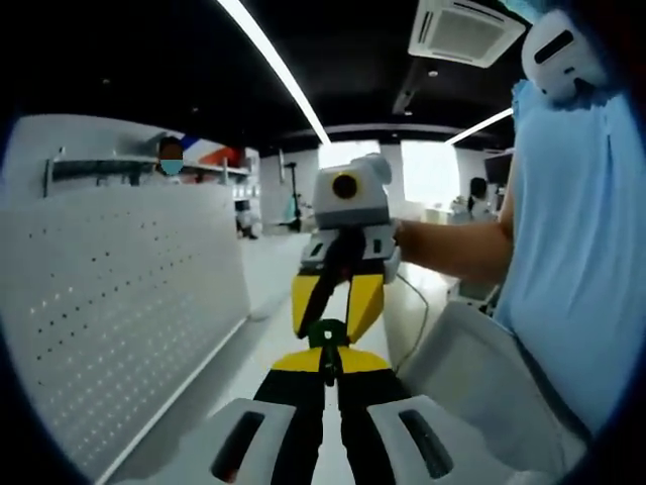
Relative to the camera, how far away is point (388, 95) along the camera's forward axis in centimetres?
292.5

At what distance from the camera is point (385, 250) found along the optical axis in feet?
0.56

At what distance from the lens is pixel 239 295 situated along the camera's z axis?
1.768 feet

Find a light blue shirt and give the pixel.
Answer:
(575, 232)

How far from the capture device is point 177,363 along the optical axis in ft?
0.92

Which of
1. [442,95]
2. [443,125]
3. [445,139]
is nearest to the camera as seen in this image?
[442,95]

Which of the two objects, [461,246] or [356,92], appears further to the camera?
[356,92]

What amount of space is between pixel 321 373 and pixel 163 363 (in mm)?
352

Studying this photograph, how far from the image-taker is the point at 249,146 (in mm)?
4340

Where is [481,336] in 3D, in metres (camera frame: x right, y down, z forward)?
(0.194, 0.112, 0.197)

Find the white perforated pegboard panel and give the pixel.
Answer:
(121,303)

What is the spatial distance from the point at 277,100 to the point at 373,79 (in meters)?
1.56

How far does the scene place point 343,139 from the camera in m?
4.73

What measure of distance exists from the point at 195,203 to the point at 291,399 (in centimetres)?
42.8

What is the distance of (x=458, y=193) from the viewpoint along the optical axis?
4367mm

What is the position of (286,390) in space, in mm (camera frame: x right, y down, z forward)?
(-15, 52, 64)

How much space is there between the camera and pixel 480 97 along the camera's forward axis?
2206 mm

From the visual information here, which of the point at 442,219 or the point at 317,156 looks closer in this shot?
the point at 442,219

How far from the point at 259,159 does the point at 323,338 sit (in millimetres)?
5496
